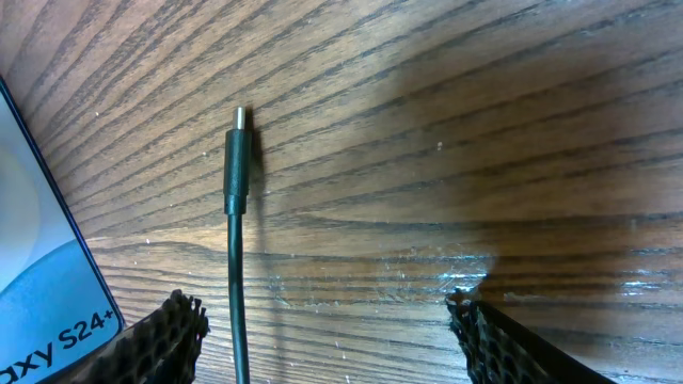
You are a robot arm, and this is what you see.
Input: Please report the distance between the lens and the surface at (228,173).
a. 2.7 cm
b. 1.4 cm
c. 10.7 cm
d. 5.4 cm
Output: c.
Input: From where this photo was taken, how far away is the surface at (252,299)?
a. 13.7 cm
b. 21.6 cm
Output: a.
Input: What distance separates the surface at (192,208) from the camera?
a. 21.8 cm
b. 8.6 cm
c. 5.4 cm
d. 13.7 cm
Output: d.
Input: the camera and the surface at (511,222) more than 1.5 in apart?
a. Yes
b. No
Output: a.
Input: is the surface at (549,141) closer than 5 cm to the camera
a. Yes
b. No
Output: b.
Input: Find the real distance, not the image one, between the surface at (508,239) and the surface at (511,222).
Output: 0.5 cm
